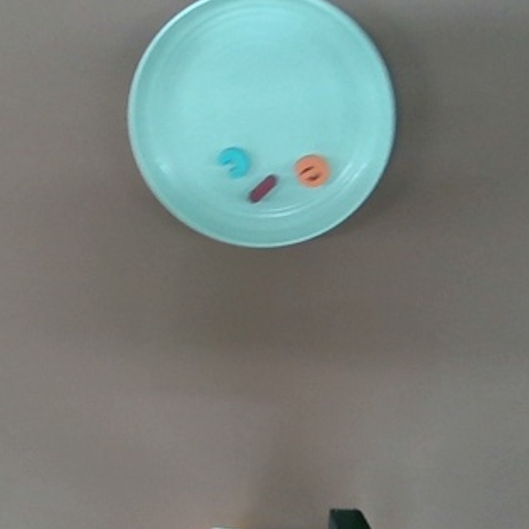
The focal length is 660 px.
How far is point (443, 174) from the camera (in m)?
0.498
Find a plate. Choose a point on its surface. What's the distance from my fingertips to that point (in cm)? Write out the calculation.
Where the fingertips would meet: at (137, 523), depth: about 16.4 cm
Plate: at (261, 96), depth: about 49.5 cm
Ahead = object depth - fingertip depth = 49.5 - 16.4 = 33.1 cm
Right of the fingertips: about 7.3 cm
Down from the fingertips: about -19.9 cm
Total distance = sqrt(ahead^2 + right^2 + down^2) = sqrt(33.1^2 + 7.3^2 + (-19.9)^2) = 39.3 cm
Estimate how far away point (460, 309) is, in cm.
54.9
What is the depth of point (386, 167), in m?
0.506
